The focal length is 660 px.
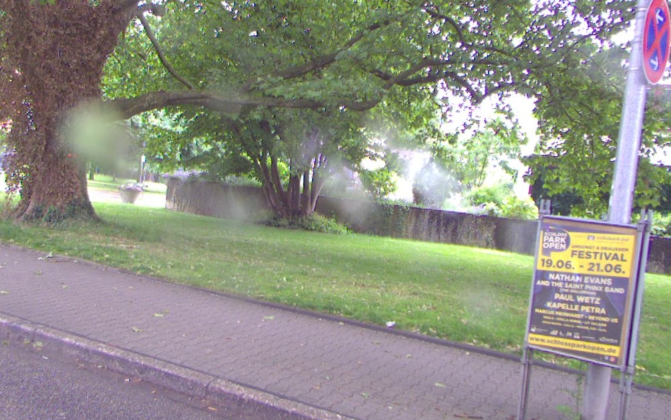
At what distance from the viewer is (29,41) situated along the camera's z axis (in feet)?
37.3

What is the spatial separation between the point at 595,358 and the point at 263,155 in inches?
887

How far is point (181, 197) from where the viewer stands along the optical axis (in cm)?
2972

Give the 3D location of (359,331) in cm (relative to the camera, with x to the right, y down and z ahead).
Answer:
(25, 134, 764)

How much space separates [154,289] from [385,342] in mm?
3250

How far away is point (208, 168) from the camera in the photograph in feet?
87.4

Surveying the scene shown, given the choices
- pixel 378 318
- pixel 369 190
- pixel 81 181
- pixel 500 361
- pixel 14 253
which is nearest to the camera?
pixel 500 361

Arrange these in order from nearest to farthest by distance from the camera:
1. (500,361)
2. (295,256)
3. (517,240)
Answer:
(500,361), (295,256), (517,240)

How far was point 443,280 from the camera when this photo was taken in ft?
43.0

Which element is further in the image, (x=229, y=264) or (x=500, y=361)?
(x=229, y=264)

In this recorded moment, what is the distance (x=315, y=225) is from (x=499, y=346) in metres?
18.1

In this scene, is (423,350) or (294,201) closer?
(423,350)

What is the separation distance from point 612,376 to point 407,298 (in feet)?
15.0

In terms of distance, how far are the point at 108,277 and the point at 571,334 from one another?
6549mm

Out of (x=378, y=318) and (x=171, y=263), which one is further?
(x=171, y=263)

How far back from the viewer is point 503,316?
8.91 metres

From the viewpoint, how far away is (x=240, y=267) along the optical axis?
10912 mm

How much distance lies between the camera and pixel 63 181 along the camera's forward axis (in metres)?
12.9

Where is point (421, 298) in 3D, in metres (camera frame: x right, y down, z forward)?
(1.22, 1.24, 9.73)

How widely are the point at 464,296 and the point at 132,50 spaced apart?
12936 millimetres

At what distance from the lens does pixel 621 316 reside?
4563mm

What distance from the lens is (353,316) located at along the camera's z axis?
8005mm

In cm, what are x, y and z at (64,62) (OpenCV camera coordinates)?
(-543, -284, 1269)
